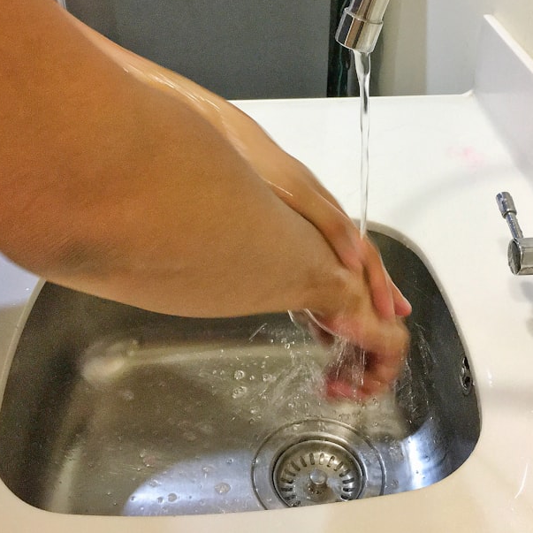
longest side of the stainless steel sink basin:
39 cm
the drain strainer maximum length:
10 cm
depth to the stainless steel sink basin:
84 cm
